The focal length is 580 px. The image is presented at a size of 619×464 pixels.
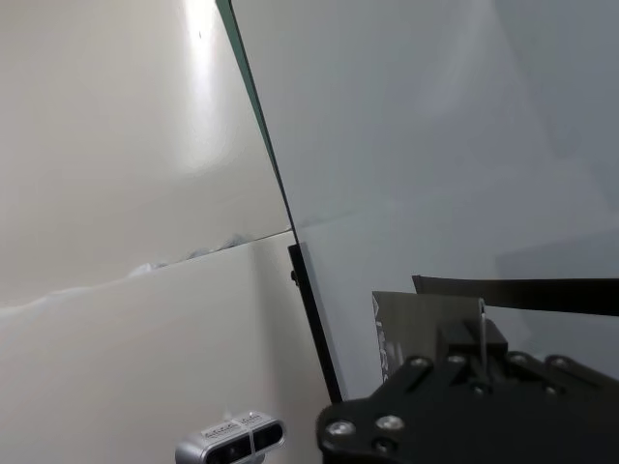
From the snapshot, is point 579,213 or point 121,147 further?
point 121,147

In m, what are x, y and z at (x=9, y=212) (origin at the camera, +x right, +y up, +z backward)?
(-0.645, 0.058, -1.234)

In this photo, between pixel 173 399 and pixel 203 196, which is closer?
pixel 173 399

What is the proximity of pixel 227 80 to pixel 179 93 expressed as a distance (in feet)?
0.363

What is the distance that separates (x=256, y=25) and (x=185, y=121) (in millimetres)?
549

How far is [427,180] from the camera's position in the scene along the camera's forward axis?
0.396 m

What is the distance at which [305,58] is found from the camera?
0.609m

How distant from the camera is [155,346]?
42.05 inches

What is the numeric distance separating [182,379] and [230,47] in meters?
0.759

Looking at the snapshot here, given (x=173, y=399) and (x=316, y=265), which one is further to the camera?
(x=173, y=399)

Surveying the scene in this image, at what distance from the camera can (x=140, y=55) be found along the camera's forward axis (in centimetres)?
131.9

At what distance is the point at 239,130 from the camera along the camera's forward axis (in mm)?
1290

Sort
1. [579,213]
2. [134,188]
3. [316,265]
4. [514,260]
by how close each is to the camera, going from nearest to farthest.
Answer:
1. [579,213]
2. [514,260]
3. [316,265]
4. [134,188]

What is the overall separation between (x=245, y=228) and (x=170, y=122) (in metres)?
0.293

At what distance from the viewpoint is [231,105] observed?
130.2 cm

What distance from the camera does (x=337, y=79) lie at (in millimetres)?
527

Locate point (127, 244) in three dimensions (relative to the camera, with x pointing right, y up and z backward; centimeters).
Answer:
(-39.8, -0.9, -122.6)

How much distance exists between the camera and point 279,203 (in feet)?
4.108

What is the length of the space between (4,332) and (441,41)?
1.007 m

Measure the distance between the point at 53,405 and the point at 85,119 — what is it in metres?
0.605

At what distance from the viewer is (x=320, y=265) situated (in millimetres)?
830

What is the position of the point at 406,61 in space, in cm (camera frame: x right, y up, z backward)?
(5.7, 11.5, -37.9)

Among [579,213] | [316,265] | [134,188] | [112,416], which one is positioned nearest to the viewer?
[579,213]
